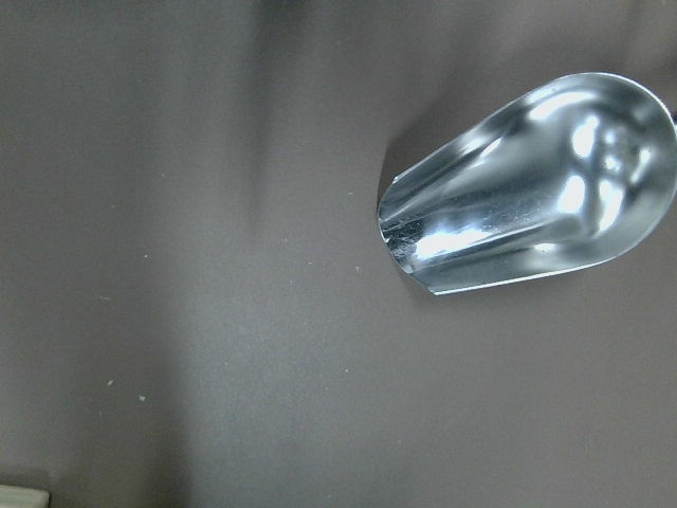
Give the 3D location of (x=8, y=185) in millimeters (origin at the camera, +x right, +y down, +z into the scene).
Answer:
(-166, -34, 245)

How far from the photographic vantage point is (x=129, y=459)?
286 mm

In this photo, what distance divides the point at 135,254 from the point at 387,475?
0.20 metres

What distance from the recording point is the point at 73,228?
0.25 m

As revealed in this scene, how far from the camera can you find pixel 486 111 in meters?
0.27

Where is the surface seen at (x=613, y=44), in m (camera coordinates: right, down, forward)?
(0.150, -0.114, 0.268)

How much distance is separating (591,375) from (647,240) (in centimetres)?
9.1

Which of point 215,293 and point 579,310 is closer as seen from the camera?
point 215,293

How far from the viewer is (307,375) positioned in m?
0.29

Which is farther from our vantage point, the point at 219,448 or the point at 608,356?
the point at 608,356

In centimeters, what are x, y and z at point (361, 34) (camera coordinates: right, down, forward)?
(1.1, -11.2, 25.0)

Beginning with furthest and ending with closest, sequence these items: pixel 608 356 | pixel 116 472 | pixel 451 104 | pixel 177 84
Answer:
pixel 608 356
pixel 116 472
pixel 451 104
pixel 177 84

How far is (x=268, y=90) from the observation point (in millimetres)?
251

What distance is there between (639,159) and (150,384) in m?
0.29

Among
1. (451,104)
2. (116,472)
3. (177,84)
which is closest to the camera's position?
(177,84)

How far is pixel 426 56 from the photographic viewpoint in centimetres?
25.7

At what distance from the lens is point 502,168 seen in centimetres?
25.0

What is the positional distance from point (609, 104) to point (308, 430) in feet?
0.80

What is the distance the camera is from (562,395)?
1.033ft

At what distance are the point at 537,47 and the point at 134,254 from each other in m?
0.24

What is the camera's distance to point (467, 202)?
0.840 feet

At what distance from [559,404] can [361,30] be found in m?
0.26
